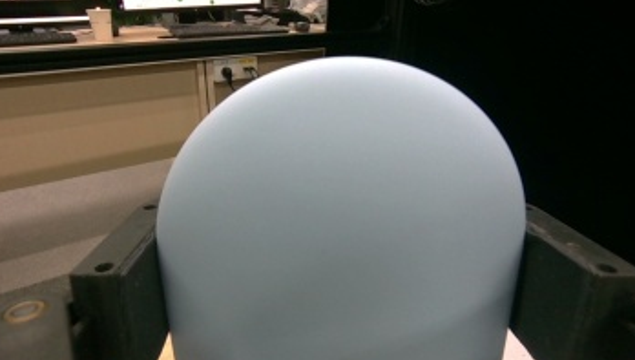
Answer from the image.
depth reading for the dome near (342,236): 0.07 m
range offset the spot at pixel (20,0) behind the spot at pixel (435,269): 1.26 m
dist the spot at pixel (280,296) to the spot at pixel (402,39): 1.27 m
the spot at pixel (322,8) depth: 1.82 m
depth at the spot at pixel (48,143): 1.23 m
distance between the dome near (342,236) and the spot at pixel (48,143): 1.46 m
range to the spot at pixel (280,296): 0.07 m
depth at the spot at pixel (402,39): 1.23 m
